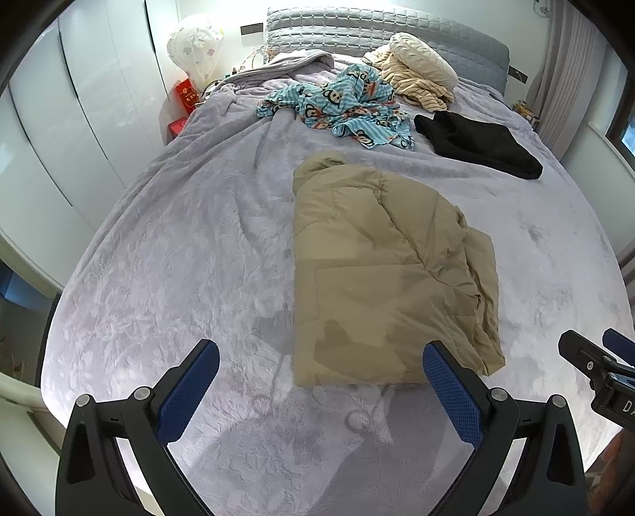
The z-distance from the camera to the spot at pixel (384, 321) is 25 centimetres.
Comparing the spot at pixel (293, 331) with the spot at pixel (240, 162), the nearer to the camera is the spot at pixel (293, 331).
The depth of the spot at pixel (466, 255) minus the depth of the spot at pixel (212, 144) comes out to -27 centimetres.
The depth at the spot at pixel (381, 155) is 54 centimetres.
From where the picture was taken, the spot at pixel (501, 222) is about 46 centimetres away.
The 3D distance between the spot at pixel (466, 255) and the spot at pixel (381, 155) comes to 35 centimetres.
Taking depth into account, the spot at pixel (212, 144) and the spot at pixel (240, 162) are 16 centimetres apart.
